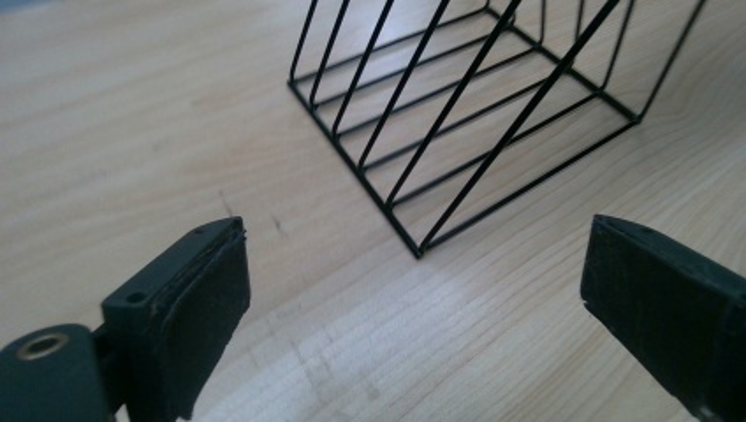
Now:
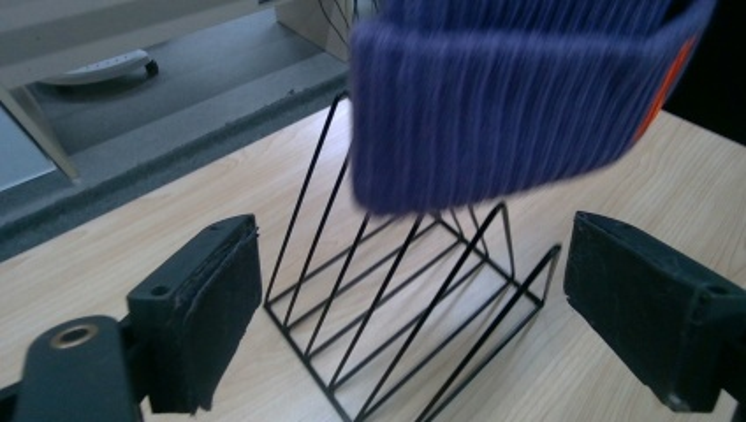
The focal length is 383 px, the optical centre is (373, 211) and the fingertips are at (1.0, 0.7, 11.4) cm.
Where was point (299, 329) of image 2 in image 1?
[325, 110]
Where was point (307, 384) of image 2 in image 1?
[331, 162]
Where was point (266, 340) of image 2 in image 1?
[288, 115]
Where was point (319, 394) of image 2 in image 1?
[345, 174]
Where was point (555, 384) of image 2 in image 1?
[648, 202]
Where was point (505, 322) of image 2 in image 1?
[588, 132]
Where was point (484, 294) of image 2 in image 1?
[564, 102]
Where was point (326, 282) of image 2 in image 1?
[346, 75]
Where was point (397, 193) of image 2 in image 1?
out of view
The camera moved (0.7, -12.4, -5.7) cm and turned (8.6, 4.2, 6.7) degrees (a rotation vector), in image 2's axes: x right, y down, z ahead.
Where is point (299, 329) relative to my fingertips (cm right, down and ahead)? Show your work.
In image 1: (325, 110)
Lens distortion: small
Without the rotation = (325, 110) rotated by (-8.6, -4.2, -6.7) degrees = (290, 176)
Shift in y = 176 - 329 = -153 px
Pixels from centre = 176 - 211 = -35 px
Depth = (focal length · move down - pixels from centre · move ahead) / shift = (383 · (-12.4) - (-35) · (-5.7)) / (-153) = (-4749.2 - 199.5) / (-153) = -4948.7 / (-153) = 32.3 cm
Right of the camera = (x - centre x) · depth / focal length = (299 - 373) · 32.3 / 383 = -6.2 cm
Down from the camera = (y - centre y) · depth / focal length = (329 - 211) · 32.3 / 383 = 10.0 cm
From the fingertips = (right, down, depth) - fingertips = (-6.2, 10.0, 32.3) - (1.0, 0.7, 11.4) = (-7.2, 9.3, 20.9) cm
Between the fingers? no
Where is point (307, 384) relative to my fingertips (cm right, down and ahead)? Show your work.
In image 1: (331, 162)
Lens distortion: small
Without the rotation = (331, 162) rotated by (-8.6, -4.2, -6.7) degrees = (301, 226)
Shift in y = 226 - 384 = -158 px
Pixels from centre = 226 - 211 = 15 px
Depth = (focal length · move down - pixels from centre · move ahead) / shift = (383 · (-12.4) - 15 · (-5.7)) / (-158) = (-4749.2 - (-85.5)) / (-158) = -4663.7 / (-158) = 29.5 cm
Right of the camera = (x - centre x) · depth / focal length = (307 - 373) · 29.5 / 383 = -5.1 cm
Down from the camera = (y - centre y) · depth / focal length = (384 - 211) · 29.5 / 383 = 13.3 cm
From the fingertips = (right, down, depth) - fingertips = (-5.1, 13.3, 29.5) - (1.0, 0.7, 11.4) = (-6.1, 12.6, 18.1) cm
Between the fingers? no
